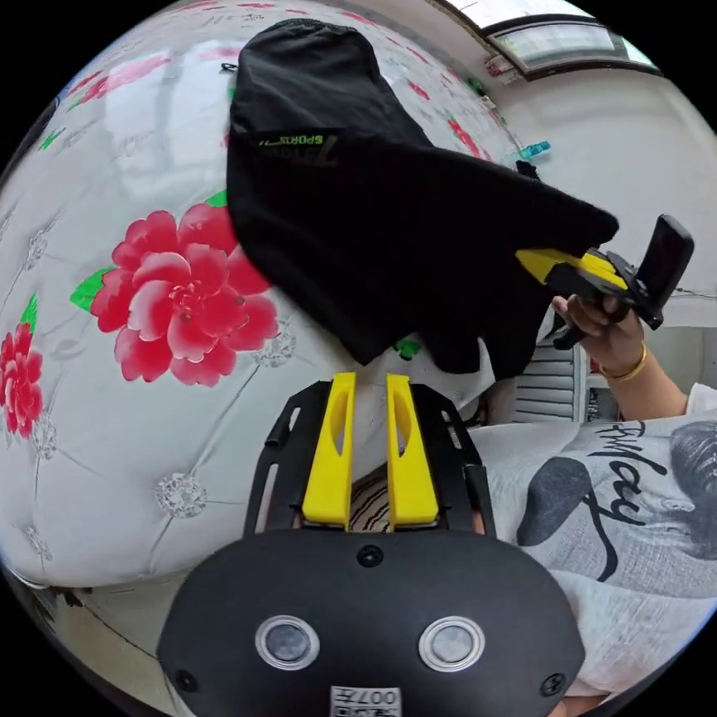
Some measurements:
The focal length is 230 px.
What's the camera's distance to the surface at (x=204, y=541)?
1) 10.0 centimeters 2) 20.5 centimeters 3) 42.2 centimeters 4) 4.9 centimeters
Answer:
1)
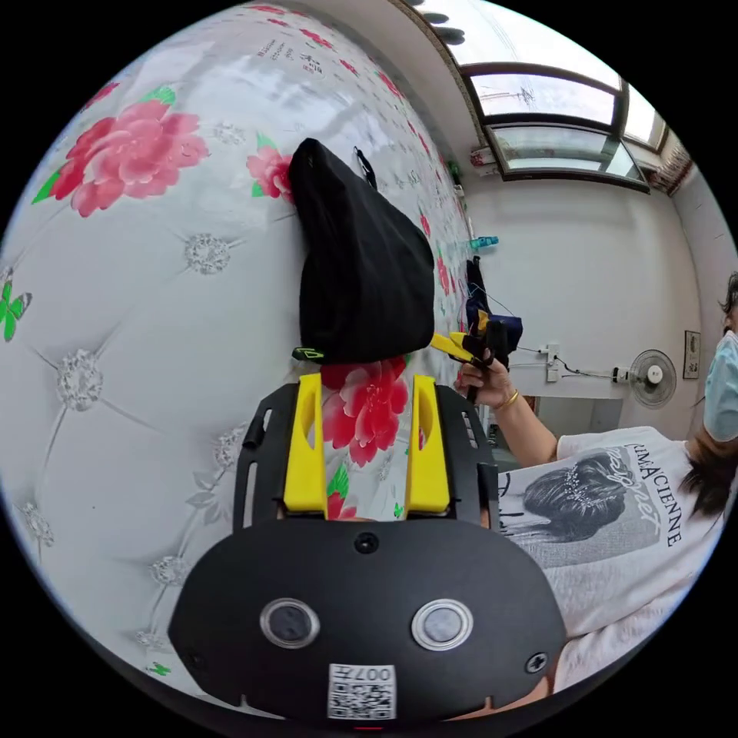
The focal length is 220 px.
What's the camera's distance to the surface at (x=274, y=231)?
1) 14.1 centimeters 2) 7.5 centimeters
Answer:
1)
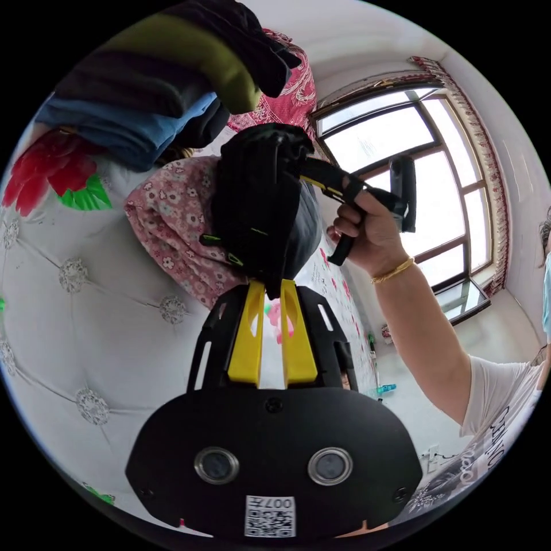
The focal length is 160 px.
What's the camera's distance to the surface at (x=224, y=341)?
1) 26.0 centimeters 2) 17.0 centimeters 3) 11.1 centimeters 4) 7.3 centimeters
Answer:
4)
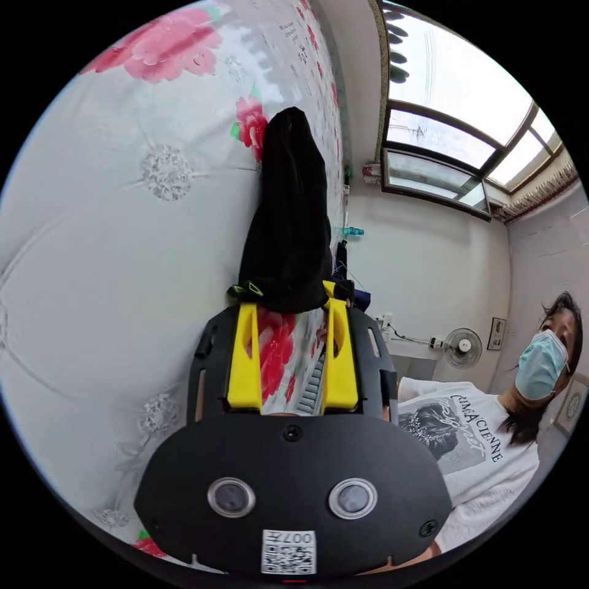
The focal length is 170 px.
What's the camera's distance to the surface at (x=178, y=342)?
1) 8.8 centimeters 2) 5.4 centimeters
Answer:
1)
